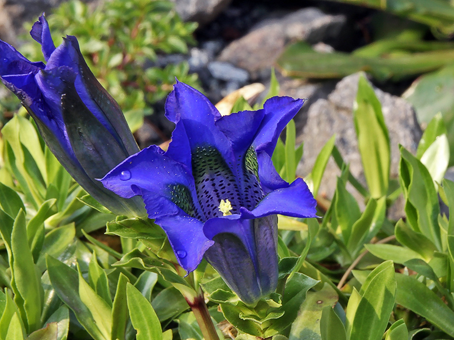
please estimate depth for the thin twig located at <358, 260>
22.0 centimeters

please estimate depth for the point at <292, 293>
17.2 centimeters

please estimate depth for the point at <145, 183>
14.8 centimeters

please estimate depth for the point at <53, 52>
15.2 centimeters

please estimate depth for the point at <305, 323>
19.3 centimeters

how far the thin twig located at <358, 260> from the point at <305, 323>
3.4 centimeters

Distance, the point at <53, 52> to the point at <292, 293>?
6.8 centimeters

